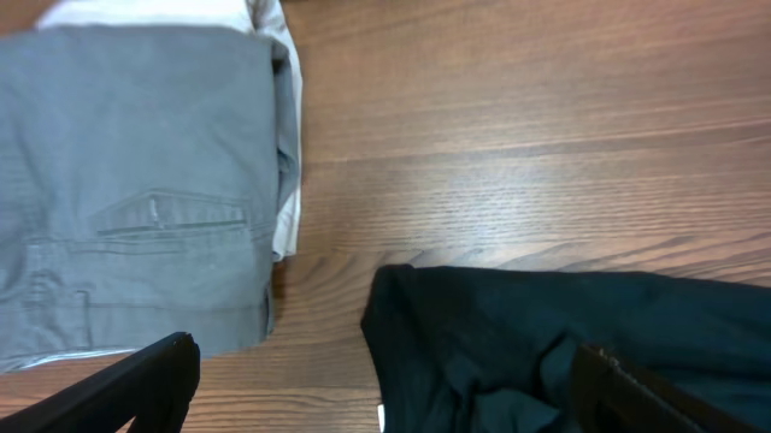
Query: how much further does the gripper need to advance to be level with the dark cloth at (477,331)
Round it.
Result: ~8 in
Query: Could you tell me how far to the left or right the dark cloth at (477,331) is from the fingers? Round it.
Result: right 3 in
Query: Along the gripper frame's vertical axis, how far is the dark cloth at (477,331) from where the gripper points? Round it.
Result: down 7 in
